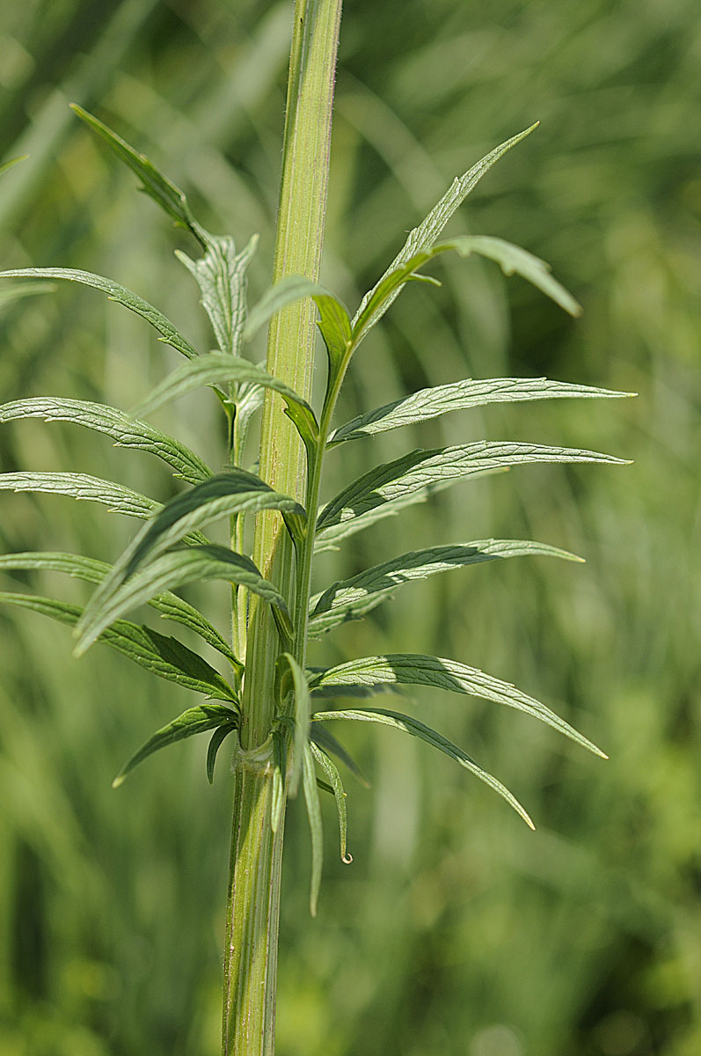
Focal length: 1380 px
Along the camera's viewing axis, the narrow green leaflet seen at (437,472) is 266 millimetres out.
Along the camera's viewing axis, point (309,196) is 251 millimetres out.
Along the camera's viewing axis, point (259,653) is 255 millimetres out.
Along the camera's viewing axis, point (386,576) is 278 millimetres out.
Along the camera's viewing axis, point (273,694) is 257 millimetres out.
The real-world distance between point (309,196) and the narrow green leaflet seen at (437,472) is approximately 57 millimetres.
